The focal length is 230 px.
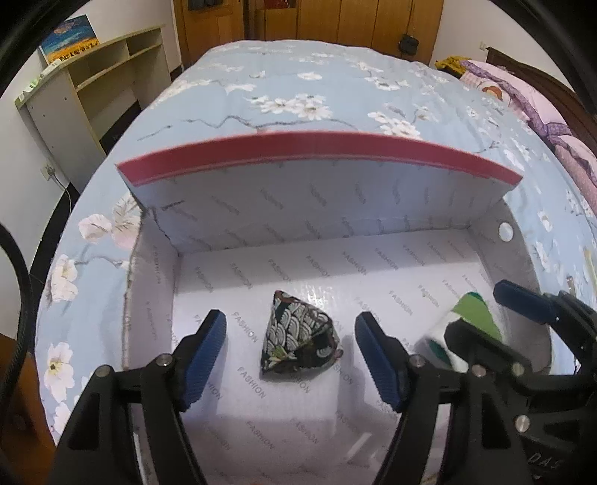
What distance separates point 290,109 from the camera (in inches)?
10.74

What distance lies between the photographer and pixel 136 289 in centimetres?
9.7

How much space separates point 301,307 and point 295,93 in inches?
13.87

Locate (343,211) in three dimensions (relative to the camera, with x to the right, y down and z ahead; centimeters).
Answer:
(3.6, -2.9, 14.5)

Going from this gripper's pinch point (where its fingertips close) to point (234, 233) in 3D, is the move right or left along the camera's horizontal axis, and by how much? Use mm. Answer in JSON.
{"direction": "left", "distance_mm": 36}

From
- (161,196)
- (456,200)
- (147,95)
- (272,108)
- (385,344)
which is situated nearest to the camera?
(385,344)

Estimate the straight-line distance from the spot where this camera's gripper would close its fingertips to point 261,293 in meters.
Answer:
0.03

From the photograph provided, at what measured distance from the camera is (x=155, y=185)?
97 millimetres

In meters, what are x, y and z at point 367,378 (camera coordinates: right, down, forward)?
(0.049, 0.077, 0.122)

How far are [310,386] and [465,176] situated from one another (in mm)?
170

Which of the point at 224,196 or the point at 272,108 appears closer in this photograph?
the point at 224,196

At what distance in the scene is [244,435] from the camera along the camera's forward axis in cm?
10.4

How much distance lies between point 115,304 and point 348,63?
2.529ft

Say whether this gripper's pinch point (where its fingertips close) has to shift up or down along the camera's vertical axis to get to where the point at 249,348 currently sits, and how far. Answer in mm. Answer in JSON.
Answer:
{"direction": "down", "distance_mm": 22}

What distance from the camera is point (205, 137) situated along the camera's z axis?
9.36 inches

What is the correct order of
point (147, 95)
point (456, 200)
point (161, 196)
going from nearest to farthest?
1. point (161, 196)
2. point (456, 200)
3. point (147, 95)

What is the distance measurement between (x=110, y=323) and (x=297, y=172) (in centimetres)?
16.9

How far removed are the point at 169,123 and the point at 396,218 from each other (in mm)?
331

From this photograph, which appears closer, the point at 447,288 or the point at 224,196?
the point at 224,196

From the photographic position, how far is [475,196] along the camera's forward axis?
0.13 metres

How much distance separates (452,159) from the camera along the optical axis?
103 millimetres

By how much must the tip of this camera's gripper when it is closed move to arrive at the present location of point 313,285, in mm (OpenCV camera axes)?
(17, -15, 22)

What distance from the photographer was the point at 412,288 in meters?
0.15

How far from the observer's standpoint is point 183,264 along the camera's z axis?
15.6 centimetres

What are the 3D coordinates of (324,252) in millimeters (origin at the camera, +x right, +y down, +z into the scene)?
(26, -2, 165)

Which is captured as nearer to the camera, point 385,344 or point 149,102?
point 385,344

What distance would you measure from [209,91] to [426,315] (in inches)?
18.33
